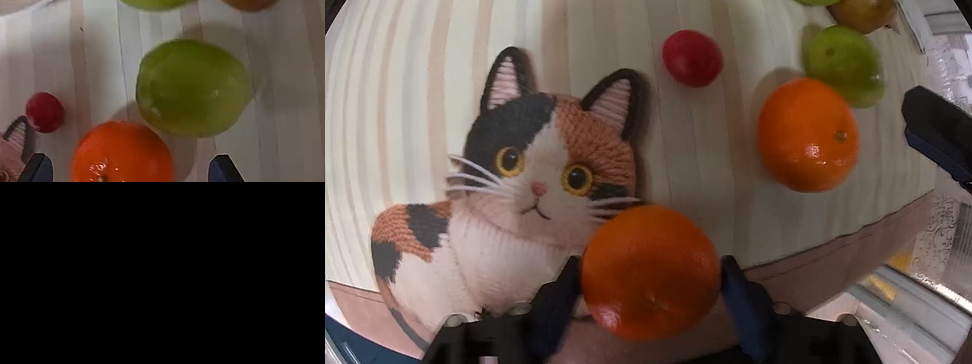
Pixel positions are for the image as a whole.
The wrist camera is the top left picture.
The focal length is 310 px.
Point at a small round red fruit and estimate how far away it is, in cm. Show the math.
Location: (45, 112)
Edge pixels: (35, 93), (55, 130)
Apparent size = √((55 - 35)² + (130 - 93)²) = 42 px
Real size ≈ 3.2 cm
Distance from the camera = focal length · real size / apparent size = 310 · 3.2 / 42 = 23.6 cm
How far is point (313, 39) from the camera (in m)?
0.171
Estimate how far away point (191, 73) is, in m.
0.148
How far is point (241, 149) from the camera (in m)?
0.184
